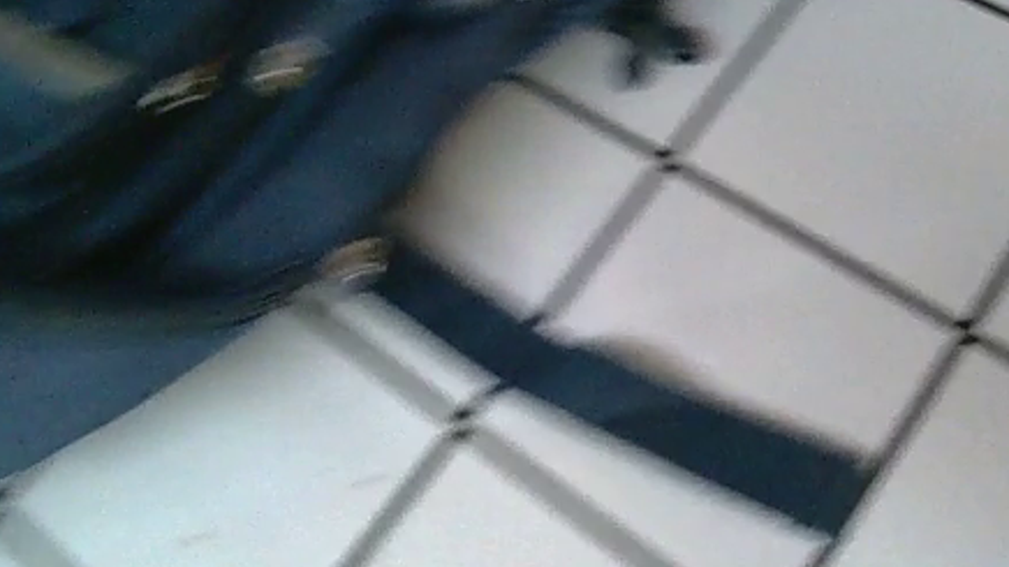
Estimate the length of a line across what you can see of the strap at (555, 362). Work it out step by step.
Physical size: about 15.2 cm
Endpoints: (378, 280), (856, 503)
Size in the image = sqrt((856 - 378)^2 + (503 - 280)^2) = 527 px
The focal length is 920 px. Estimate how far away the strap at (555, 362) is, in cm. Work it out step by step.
Depth = focal length * physical size / size in the image = 920 * 15.2 / 527 = 26.5 cm
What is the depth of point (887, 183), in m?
0.269
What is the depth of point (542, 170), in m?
0.285
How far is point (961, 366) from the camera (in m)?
0.246
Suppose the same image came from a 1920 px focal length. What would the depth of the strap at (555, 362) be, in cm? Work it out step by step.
Depth = focal length * physical size / size in the image = 1920 * 15.2 / 527 = 55.4 cm
